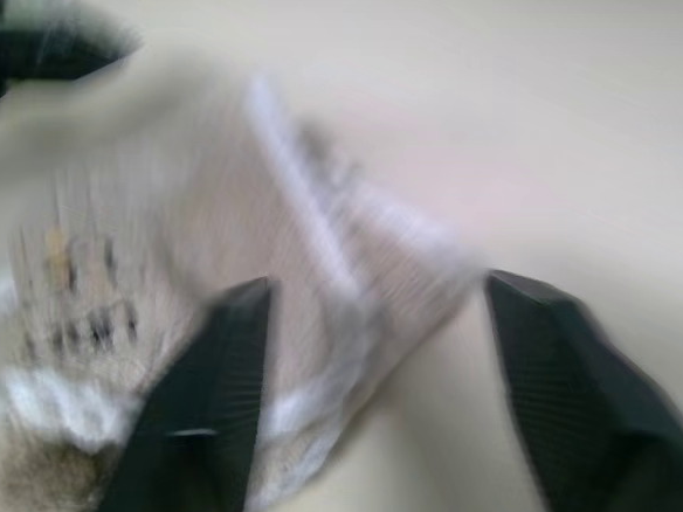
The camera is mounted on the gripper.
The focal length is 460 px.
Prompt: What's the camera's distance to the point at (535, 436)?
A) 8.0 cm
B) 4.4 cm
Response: A

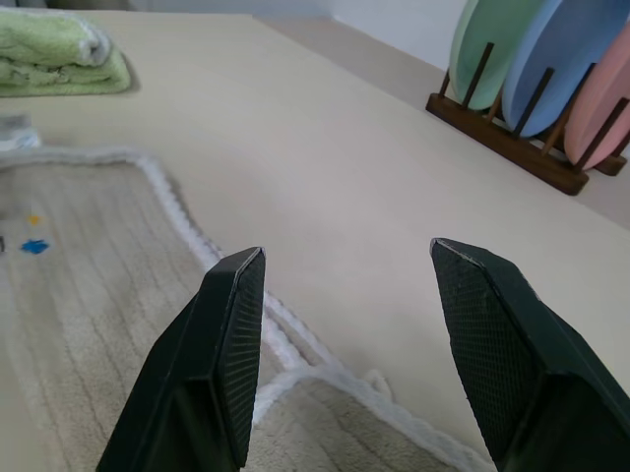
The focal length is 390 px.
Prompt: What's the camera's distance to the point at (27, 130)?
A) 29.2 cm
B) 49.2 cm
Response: A

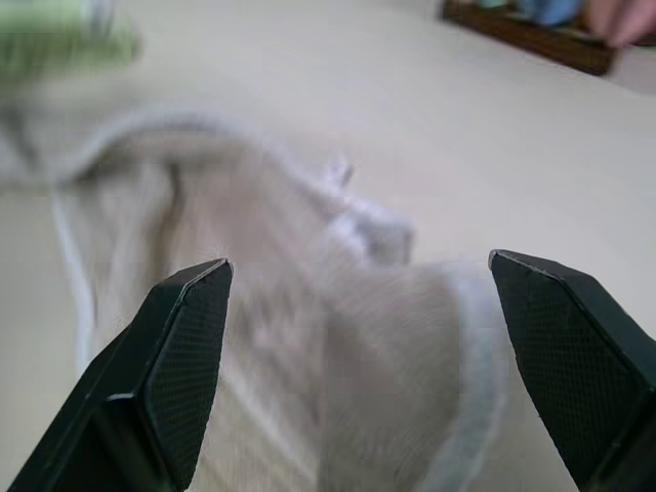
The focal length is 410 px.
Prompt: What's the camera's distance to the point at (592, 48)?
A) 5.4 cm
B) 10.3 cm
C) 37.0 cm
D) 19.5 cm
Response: C

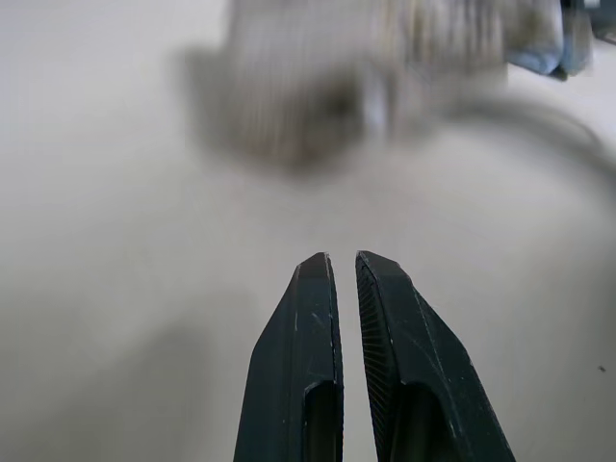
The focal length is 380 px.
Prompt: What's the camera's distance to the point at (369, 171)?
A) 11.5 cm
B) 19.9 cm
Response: B

